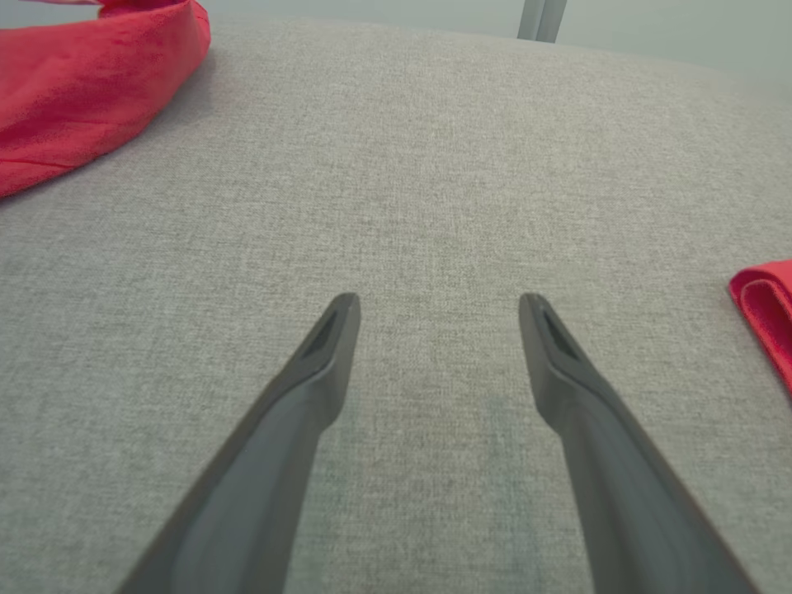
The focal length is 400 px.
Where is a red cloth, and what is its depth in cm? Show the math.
Location: (25, 100)
Endpoints: (13, 29), (71, 169)
Apparent size = √((71 − 13)² + (169 − 29)²) = 152 px
True size ≈ 6.2 cm
Distance from the camera = focal length × true size ÷ apparent size = 400 × 6.2 ÷ 152 = 16.3 cm
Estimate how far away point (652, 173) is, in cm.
21.1
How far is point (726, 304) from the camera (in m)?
0.161
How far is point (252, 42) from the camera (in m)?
0.284
